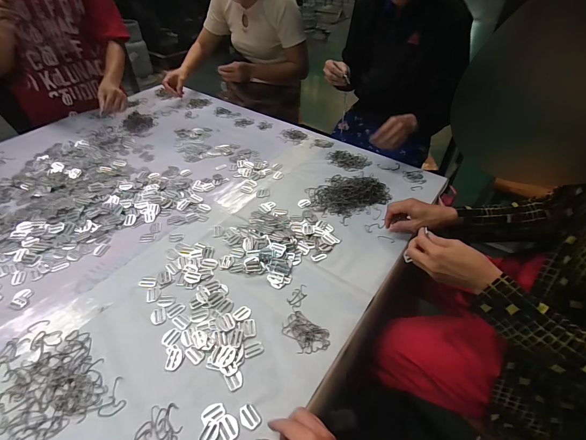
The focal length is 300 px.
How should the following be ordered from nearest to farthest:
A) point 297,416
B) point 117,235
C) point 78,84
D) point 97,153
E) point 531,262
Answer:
point 297,416 < point 531,262 < point 117,235 < point 97,153 < point 78,84

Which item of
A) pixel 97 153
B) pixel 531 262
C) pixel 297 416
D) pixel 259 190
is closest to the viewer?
pixel 297 416

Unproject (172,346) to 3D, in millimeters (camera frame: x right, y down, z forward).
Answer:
(-200, 210, 503)

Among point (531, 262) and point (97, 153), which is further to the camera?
point (97, 153)

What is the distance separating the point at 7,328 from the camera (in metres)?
0.53

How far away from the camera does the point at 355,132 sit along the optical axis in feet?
3.80

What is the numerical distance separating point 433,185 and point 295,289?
0.50 m

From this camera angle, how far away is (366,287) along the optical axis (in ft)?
1.92

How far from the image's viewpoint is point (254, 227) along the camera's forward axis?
2.266 ft

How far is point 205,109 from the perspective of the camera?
118.0cm

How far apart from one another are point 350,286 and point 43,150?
103.5 centimetres

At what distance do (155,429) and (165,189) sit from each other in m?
0.55

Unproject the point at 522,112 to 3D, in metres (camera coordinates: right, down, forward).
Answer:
(0.498, -0.233, 0.658)

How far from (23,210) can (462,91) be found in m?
1.21

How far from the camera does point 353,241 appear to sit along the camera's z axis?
0.68 metres

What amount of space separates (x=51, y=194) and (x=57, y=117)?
52.5 centimetres

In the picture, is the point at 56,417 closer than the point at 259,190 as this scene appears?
Yes

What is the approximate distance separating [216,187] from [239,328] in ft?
1.37

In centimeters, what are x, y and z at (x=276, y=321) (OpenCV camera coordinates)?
(-2.9, 17.9, 53.6)

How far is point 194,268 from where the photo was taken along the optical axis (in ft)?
2.03

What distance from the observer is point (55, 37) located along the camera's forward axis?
3.363 ft

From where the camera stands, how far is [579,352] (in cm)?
37.8

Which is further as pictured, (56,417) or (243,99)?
(243,99)
